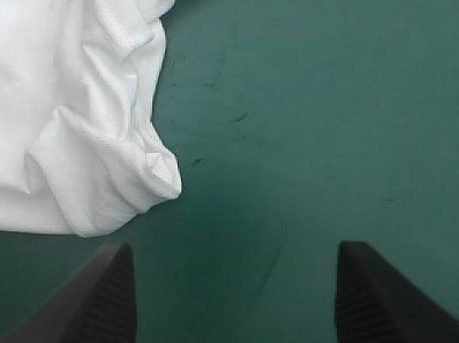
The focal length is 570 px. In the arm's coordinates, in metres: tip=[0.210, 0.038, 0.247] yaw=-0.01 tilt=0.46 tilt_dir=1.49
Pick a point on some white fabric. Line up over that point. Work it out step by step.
White fabric: pixel (10, 0)
Going straight down, the gripper lands at: (212, 229)
Gap right in the image ≈ -0.104 m
Gap up in the image ≈ 0.114 m
Image right, in the arm's axes = (cos(yaw), sin(yaw)) = (cos(-0.01), sin(-0.01)) = (1.000, -0.010)
Image up, in the arm's axes = (-sin(yaw), cos(yaw)) = (0.010, 1.000)
Move = gap right × image right + gap up × image up = -0.104 × (1.000, -0.010) + 0.114 × (0.010, 1.000) = (-0.103, 0.115) m
Target = tip + move = (0.210, 0.038) + (-0.103, 0.115) = (0.107, 0.153) m
Distance to move = √((-0.103)² + 0.115²) = 0.154 m
Lined up before moving (within 0.02 m)? 0.154 ≥ 0.02, so no
